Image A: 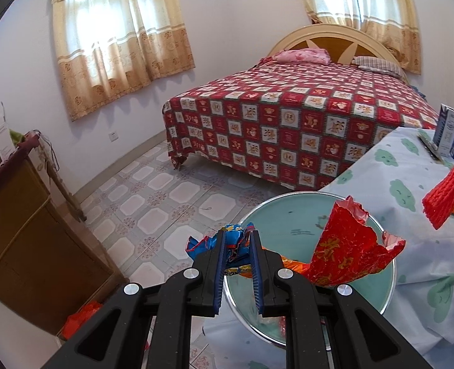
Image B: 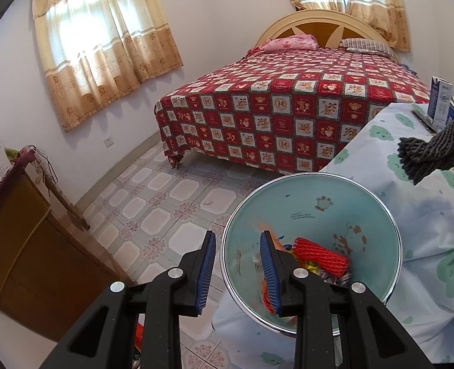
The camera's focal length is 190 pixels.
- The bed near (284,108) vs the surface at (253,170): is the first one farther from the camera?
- no
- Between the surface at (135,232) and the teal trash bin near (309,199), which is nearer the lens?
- the teal trash bin near (309,199)
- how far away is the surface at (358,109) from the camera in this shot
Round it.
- 0.53 m
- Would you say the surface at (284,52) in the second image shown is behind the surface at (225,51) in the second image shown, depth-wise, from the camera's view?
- no
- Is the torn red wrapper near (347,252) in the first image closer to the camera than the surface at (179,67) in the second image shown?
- yes
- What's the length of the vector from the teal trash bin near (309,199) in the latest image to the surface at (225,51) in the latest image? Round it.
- 3.11 m
